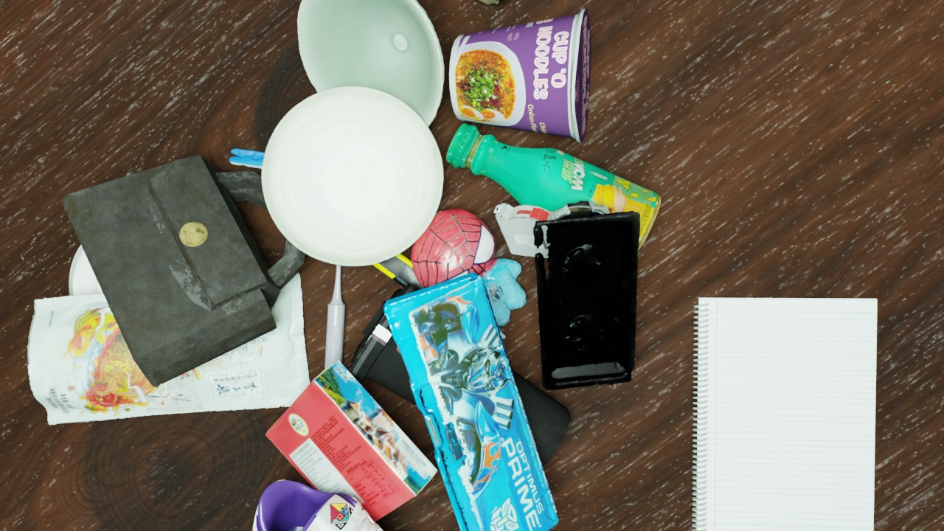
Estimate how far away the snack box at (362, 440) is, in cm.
67.4
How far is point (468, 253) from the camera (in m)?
0.652
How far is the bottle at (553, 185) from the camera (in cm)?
67.1
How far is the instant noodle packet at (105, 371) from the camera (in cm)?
71.1
